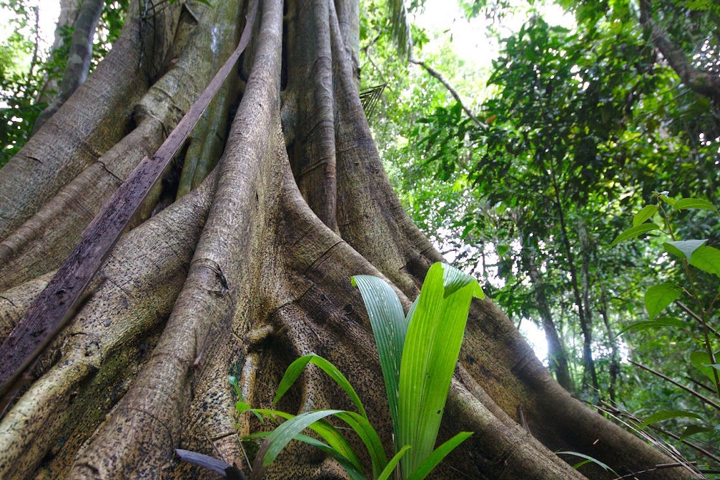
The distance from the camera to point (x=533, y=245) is 7.6 feet.
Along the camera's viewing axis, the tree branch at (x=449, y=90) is 14.0 feet out.
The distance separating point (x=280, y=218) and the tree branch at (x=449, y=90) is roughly 10.6 feet.
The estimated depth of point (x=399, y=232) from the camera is 5.6 feet.
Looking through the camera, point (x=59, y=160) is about 5.1 feet away.
